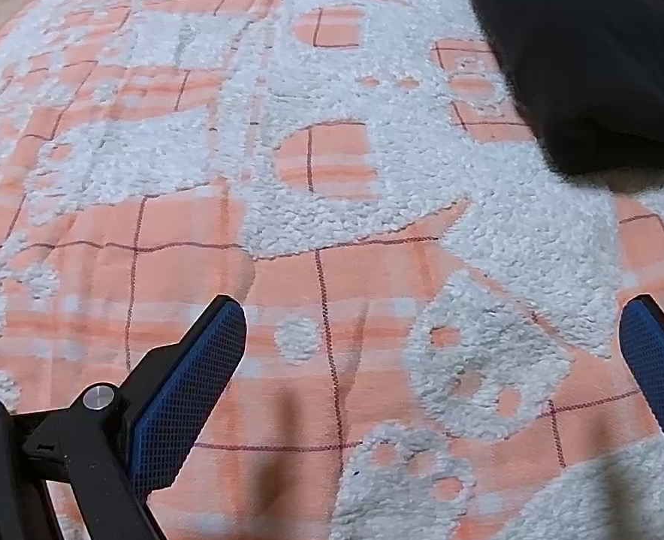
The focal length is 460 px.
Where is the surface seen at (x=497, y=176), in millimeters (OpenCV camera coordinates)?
(74, -42, 195)

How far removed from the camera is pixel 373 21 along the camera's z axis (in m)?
0.274

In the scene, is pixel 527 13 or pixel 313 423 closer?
pixel 313 423

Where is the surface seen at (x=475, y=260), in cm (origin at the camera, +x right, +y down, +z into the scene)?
(5.5, -0.3, 17.2)

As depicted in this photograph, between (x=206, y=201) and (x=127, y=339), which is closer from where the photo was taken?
(x=127, y=339)

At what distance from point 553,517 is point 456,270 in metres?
0.100

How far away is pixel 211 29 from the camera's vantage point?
0.271 meters

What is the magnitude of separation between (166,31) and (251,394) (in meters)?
0.248

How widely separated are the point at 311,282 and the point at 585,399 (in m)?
0.111

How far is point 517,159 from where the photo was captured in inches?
7.93

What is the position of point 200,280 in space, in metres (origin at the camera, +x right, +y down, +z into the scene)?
(-0.051, 0.005, 0.173)

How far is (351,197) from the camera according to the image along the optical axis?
191 mm

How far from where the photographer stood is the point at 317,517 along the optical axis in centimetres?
13.5

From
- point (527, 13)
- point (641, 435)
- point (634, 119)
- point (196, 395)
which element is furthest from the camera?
point (527, 13)

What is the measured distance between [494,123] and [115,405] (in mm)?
215

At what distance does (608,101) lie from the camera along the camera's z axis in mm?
161

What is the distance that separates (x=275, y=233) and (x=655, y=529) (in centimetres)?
18.5

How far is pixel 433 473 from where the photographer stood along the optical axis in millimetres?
142

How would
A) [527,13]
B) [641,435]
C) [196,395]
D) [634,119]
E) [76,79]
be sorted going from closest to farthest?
[196,395]
[641,435]
[634,119]
[527,13]
[76,79]

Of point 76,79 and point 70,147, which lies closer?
point 70,147

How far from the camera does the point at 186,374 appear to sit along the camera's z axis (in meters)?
0.093

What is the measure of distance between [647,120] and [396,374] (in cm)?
15.3

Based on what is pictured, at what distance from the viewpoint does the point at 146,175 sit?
0.668 feet
